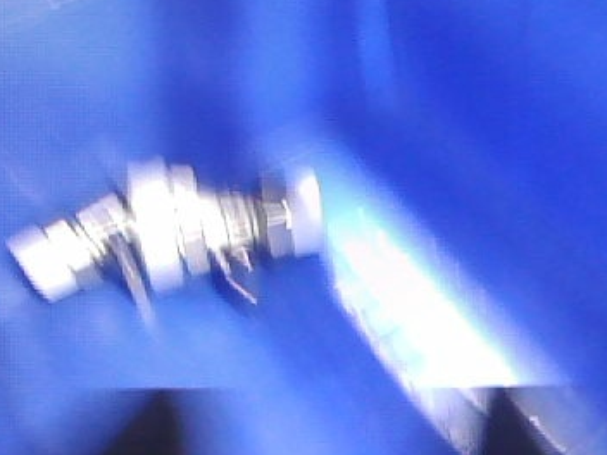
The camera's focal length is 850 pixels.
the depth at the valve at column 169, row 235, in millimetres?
468

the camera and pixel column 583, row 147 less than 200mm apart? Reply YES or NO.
NO.

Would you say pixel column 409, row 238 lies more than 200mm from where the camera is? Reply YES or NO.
YES.

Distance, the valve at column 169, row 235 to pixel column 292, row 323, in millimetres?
84

